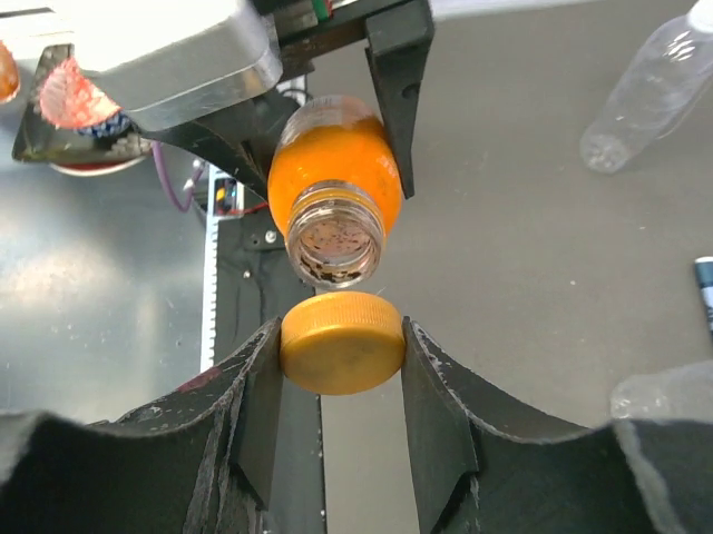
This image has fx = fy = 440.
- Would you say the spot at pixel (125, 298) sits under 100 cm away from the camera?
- yes
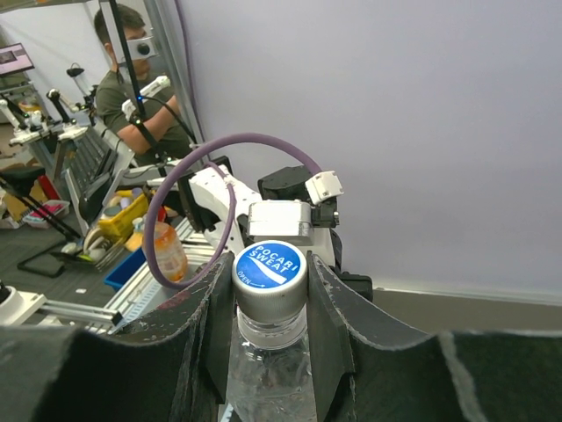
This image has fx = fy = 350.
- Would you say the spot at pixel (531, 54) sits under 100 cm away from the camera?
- yes
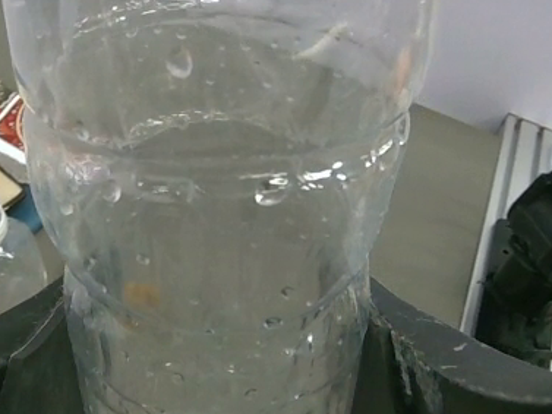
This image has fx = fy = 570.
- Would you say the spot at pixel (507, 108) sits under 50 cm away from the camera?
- no
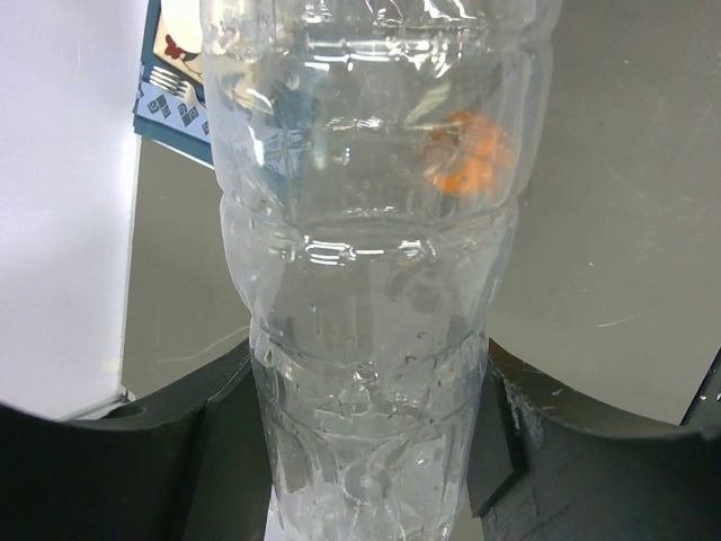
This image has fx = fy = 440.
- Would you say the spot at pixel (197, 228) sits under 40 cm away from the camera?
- no
